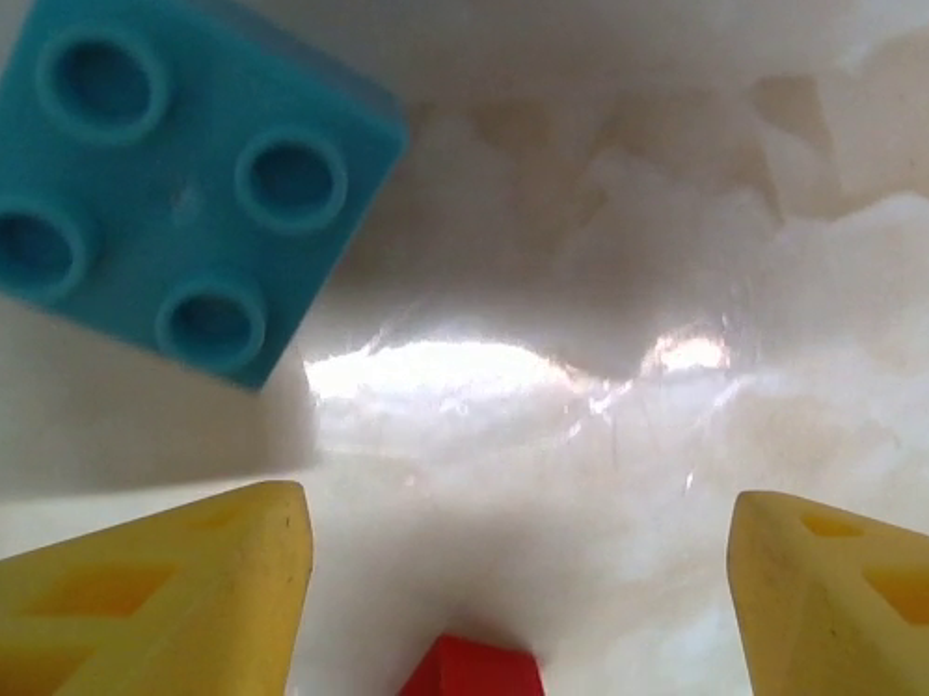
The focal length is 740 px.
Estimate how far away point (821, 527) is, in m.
0.080
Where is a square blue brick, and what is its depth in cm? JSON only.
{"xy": [175, 170], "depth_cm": 6.3}
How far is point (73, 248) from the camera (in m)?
0.063
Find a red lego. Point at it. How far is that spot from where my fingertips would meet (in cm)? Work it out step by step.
Where the fingertips would meet: at (522, 522), depth ~ 9.4 cm
Red lego: at (460, 667), depth ~ 11.8 cm
Ahead = object depth - fingertip depth = 11.8 - 9.4 = 2.4 cm
Right of the fingertips ~ -1.0 cm
Down from the fingertips ~ 3.2 cm
Total distance = sqrt(ahead**2 + right**2 + down**2) = sqrt(2.4**2 + (-1.0)**2 + 3.2**2) = 4.1 cm
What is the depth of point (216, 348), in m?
0.070
